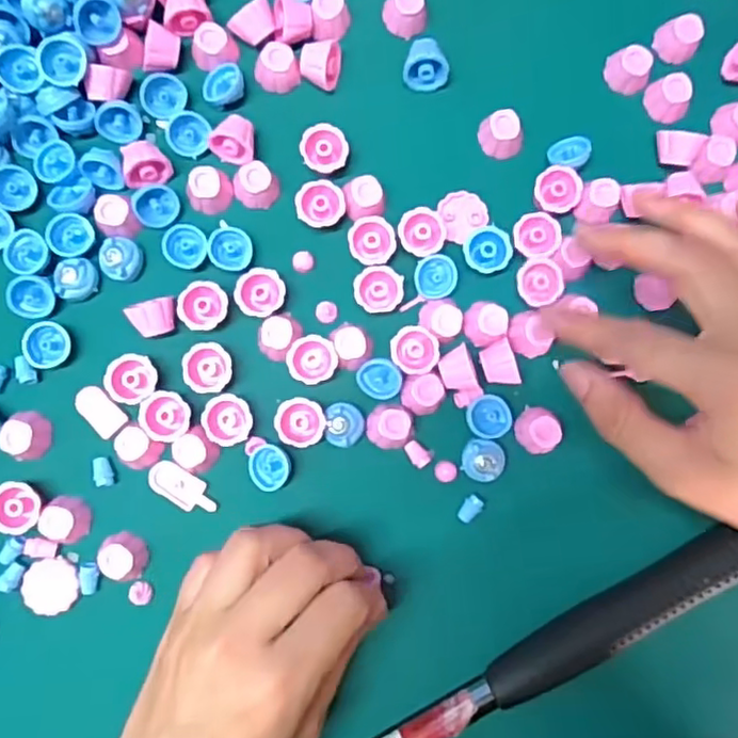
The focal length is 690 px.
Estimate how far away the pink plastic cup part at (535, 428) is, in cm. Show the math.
Edges: (514, 432), (562, 432)
Real size ~ 2.1 cm
Size in pixels = 562 - 514 = 48 px
Distance from the camera = focal length * real size / size in pixels = 690 * 2.1 / 48 = 30.2 cm
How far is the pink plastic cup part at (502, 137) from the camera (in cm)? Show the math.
Edges: (499, 109), (499, 160)
Real size ~ 2.3 cm
Size in pixels = 160 - 109 = 51 px
Distance from the camera = focal length * real size / size in pixels = 690 * 2.3 / 51 = 31.1 cm
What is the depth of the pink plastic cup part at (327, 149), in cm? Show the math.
Edges: (324, 122), (324, 175)
Real size ~ 2.3 cm
Size in pixels = 175 - 122 = 53 px
Distance from the camera = focal length * real size / size in pixels = 690 * 2.3 / 53 = 29.9 cm
